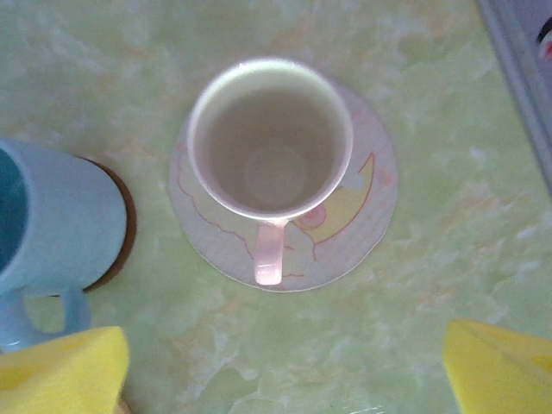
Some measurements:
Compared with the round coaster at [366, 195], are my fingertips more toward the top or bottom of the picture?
Bottom
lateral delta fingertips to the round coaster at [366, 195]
Right 0.067 meters
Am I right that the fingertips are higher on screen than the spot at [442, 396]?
Yes
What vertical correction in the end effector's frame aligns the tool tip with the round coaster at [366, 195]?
Down 0.030 meters
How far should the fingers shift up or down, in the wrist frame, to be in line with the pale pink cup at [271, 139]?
Up 0.009 meters
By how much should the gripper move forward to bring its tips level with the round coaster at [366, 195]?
0.174 meters
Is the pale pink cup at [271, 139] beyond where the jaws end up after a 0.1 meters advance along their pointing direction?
Yes
